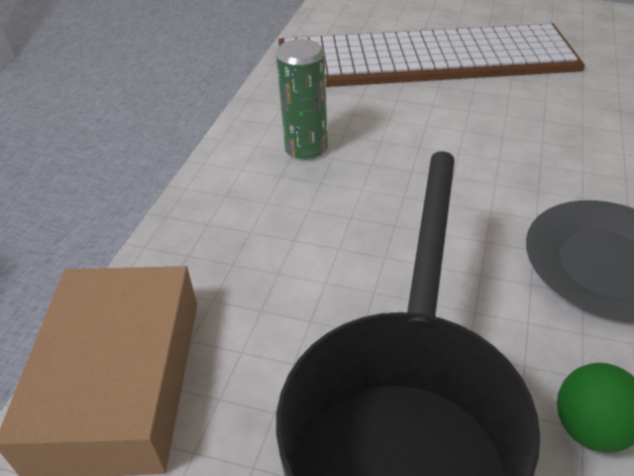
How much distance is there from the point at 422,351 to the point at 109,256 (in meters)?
1.212

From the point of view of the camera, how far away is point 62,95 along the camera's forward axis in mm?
2089

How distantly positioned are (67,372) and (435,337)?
281 millimetres

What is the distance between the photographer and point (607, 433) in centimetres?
44.0

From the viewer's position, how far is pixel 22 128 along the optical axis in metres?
1.960

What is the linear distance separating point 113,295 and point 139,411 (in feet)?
0.395

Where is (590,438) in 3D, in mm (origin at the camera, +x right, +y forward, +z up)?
(200, 448, -147)

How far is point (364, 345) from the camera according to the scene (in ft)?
1.586

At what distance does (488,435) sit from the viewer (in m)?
0.488

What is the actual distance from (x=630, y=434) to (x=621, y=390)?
0.032 meters

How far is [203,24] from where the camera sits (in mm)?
2432

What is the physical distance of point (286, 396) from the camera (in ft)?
1.402

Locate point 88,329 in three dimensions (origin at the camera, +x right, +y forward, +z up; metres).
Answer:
(-0.184, 0.520, -0.074)

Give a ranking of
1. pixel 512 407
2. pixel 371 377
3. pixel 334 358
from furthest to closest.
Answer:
pixel 371 377, pixel 334 358, pixel 512 407

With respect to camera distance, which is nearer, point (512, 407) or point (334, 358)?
point (512, 407)

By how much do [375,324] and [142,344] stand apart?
187 mm

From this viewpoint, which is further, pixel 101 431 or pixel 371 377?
pixel 371 377

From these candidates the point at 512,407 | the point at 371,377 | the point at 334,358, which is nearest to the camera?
the point at 512,407

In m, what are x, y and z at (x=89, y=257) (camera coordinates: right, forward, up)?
(-0.546, 1.551, -0.047)

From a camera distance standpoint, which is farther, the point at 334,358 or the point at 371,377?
the point at 371,377

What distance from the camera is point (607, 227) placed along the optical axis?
2.128 feet

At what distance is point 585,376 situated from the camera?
1.505 ft

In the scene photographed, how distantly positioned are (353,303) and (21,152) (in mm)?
1583
